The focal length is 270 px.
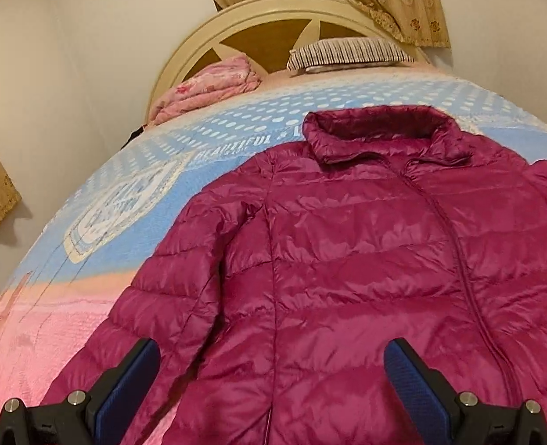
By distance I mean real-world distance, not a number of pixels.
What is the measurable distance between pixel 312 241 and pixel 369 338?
10.2 centimetres

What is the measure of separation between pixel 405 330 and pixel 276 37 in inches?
67.58

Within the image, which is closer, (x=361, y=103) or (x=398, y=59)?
(x=361, y=103)

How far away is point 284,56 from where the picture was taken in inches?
56.98

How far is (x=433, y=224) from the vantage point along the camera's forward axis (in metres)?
0.207

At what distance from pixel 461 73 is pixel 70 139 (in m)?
2.795

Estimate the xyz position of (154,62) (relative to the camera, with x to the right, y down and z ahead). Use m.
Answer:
(-0.808, -1.149, 1.514)

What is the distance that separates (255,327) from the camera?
0.578ft

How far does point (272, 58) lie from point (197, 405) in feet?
5.738

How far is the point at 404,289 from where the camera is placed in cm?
16.9

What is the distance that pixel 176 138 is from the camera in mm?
810

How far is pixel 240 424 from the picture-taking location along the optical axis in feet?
0.403

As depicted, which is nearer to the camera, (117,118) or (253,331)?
(253,331)

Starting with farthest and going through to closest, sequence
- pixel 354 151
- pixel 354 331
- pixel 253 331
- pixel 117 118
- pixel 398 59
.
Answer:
1. pixel 117 118
2. pixel 398 59
3. pixel 354 151
4. pixel 253 331
5. pixel 354 331

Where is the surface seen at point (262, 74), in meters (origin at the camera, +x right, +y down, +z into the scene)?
(-0.066, -0.939, 1.526)

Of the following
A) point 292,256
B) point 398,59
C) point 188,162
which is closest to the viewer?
point 292,256

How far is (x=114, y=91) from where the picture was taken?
162.9cm

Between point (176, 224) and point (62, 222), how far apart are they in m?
0.544

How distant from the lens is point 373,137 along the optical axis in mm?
387

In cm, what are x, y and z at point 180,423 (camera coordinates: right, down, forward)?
(-6.0, 12.5, 12.9)

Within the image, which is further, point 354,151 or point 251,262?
point 354,151

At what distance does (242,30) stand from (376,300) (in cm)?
173.2

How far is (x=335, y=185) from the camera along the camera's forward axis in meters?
0.288
